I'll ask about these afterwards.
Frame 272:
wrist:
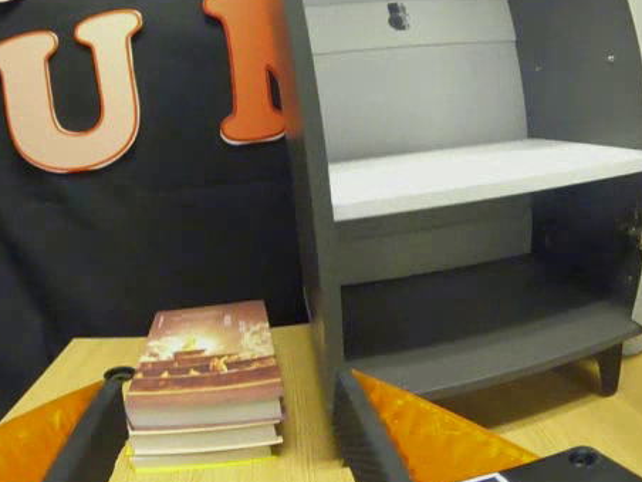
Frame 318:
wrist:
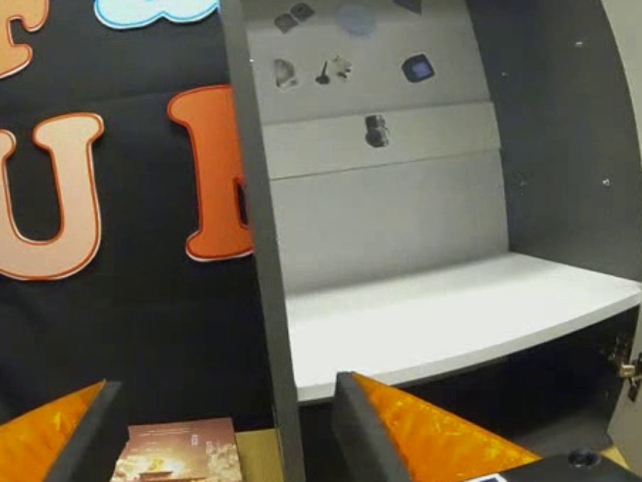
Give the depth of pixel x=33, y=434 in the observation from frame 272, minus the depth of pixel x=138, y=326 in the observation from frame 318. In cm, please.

-66.2 cm.

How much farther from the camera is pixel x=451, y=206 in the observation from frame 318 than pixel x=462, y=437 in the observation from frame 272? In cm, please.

51.6 cm.

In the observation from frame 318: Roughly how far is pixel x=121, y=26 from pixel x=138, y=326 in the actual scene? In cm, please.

62.7 cm.

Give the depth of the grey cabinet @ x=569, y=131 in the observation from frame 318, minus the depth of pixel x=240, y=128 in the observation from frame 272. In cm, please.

-30.6 cm.

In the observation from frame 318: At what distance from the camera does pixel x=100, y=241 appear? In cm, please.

72.2 cm.

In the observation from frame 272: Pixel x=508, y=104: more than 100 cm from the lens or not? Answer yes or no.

No.

